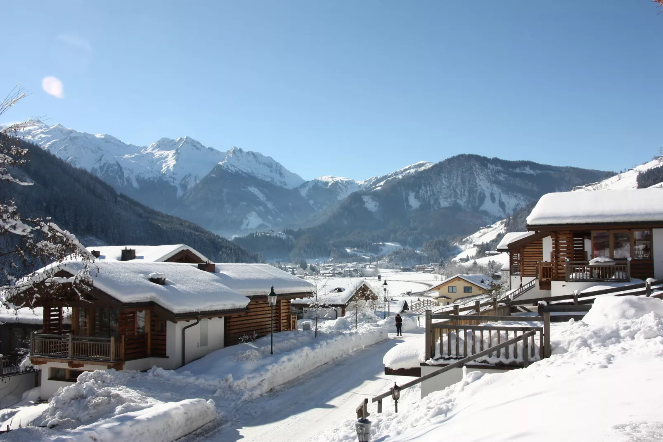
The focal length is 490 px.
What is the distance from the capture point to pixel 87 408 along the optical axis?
45.4 feet

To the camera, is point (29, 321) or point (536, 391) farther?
point (29, 321)

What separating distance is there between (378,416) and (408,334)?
2639 centimetres

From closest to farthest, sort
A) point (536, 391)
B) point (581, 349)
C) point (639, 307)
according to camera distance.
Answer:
point (536, 391), point (581, 349), point (639, 307)

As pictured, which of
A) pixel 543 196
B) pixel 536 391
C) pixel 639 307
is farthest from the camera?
pixel 543 196

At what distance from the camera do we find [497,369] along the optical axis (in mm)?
9984

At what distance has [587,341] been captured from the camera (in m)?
9.60

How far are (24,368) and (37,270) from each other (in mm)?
10789

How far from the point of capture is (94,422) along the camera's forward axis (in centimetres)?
1299

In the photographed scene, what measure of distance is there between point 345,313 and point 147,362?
31.5 m

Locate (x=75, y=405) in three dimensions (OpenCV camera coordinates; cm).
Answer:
(-727, 524, 1406)

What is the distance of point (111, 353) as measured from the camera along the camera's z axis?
721 inches

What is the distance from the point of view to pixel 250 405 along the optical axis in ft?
53.9

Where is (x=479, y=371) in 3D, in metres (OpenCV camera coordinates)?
(2.95, 3.00, 9.87)

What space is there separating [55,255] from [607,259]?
20096 millimetres

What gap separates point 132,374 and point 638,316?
15883 mm

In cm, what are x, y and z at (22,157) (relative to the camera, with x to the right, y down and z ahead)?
(-689, -141, 1103)

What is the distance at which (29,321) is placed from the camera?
2703 cm

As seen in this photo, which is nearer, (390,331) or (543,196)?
(543,196)

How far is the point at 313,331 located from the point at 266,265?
616 centimetres

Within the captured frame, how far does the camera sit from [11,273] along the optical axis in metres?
10.9

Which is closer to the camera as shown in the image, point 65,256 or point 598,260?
point 65,256

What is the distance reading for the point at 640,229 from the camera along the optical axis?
831 inches
